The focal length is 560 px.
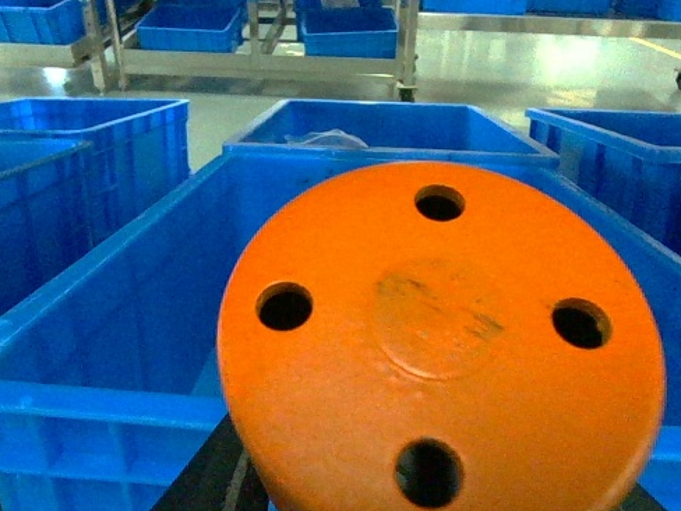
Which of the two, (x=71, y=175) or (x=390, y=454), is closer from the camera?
(x=390, y=454)

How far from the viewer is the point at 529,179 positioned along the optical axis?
569 mm

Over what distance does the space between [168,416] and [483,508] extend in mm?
127

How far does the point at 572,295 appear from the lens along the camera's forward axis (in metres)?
0.063

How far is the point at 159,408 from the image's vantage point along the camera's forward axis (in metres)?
0.170

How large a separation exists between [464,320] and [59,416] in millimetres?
151

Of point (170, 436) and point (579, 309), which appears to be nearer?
point (579, 309)

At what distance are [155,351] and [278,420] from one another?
0.308m

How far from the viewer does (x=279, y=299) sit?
0.217ft

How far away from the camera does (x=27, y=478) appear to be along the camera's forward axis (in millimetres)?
188

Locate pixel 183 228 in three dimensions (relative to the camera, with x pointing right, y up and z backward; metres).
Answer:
(-0.113, 0.019, -0.400)

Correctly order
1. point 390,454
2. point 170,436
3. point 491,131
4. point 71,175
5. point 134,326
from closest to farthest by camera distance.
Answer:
point 390,454 → point 170,436 → point 134,326 → point 71,175 → point 491,131

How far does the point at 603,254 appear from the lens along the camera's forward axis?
0.218 ft

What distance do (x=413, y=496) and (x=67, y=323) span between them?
22.1 centimetres

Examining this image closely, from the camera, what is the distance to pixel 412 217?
0.067m

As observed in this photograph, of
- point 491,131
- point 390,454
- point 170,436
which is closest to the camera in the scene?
point 390,454

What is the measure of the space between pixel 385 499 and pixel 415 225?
0.031 m

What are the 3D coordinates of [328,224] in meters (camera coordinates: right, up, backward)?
(-0.001, 0.004, -0.067)

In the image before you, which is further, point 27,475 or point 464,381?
point 27,475

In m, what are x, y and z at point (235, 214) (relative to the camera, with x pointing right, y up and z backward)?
(-0.107, 0.041, -0.571)

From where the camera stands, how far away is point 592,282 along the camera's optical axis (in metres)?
0.064

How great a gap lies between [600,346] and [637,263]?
337mm

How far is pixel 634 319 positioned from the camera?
0.063m
